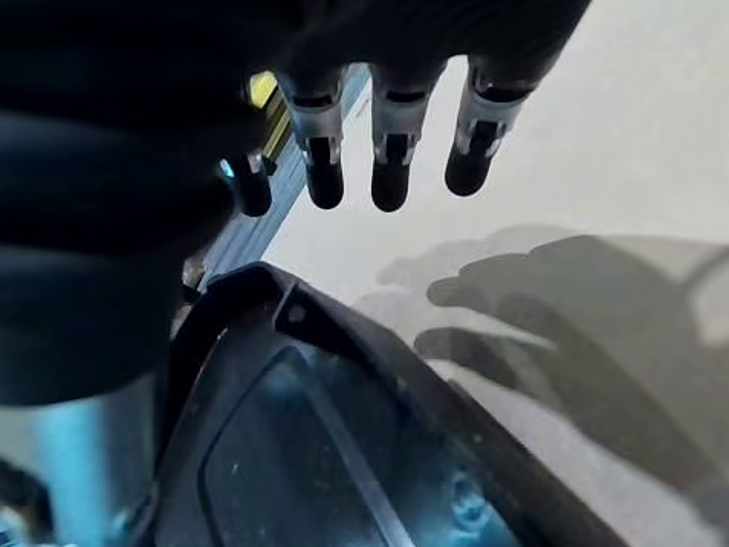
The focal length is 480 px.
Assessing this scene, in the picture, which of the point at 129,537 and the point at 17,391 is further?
the point at 129,537

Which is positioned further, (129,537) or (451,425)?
(451,425)

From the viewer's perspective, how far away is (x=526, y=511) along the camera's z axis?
0.127 metres

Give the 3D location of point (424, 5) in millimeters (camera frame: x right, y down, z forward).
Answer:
(9, -41, 76)

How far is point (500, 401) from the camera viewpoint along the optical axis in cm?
18.9

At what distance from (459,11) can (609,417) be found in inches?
5.33

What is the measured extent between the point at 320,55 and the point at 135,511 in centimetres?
9.0

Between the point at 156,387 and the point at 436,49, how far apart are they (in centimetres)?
7.5

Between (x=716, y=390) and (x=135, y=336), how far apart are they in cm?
15.5

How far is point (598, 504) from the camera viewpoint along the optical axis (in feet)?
0.501

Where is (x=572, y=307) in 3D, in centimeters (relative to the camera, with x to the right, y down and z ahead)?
(7.4, 1.3, 18.3)

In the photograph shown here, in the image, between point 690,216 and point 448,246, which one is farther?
point 448,246

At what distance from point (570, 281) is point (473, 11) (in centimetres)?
13.1

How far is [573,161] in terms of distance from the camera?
0.687 feet

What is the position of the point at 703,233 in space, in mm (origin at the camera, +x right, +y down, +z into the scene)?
(105, -12, 163)

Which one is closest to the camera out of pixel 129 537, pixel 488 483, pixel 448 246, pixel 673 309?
pixel 129 537

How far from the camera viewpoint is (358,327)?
0.586ft

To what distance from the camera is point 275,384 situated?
0.646ft

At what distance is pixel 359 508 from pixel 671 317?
0.369 feet

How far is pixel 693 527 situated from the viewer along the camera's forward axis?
136 mm

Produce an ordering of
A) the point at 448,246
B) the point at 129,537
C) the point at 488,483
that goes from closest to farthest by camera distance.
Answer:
the point at 129,537
the point at 488,483
the point at 448,246

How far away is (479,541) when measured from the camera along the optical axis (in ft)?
0.415

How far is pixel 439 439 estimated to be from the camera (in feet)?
0.474
